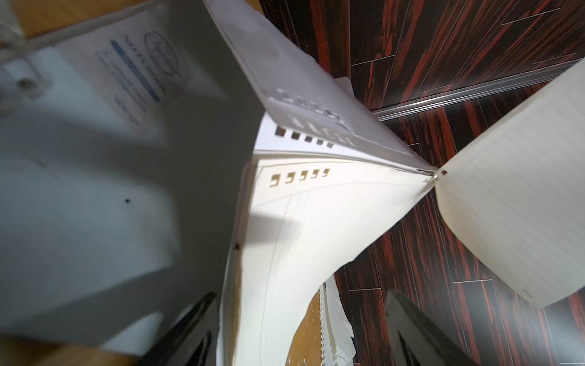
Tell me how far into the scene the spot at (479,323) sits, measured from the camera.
The camera is 638 millimetres from the spot at (479,323).

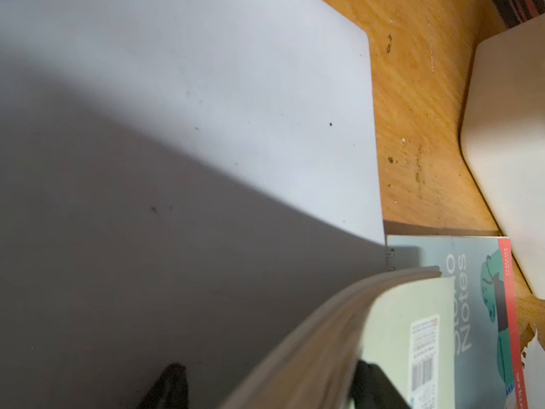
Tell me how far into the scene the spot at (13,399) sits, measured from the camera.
The camera is 72 millimetres from the spot at (13,399).

